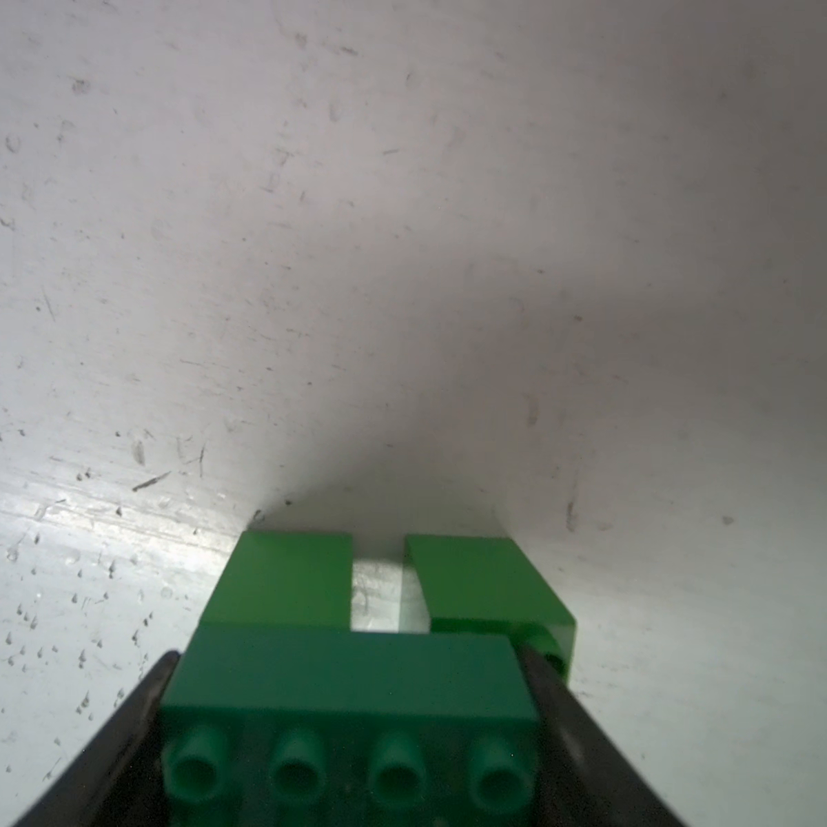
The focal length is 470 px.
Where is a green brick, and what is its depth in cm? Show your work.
Pixel: (322, 728)
Opposite edges: (162, 726), (538, 726)
Apparent span = 538 - 162 = 376 px
Actual span ~ 6.0 cm
Depth = focal length * actual span / apparent span = 470 * 6.0 / 376 = 7.5 cm
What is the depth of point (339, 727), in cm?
7.3
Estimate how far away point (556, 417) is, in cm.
13.0
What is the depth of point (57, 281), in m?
0.119
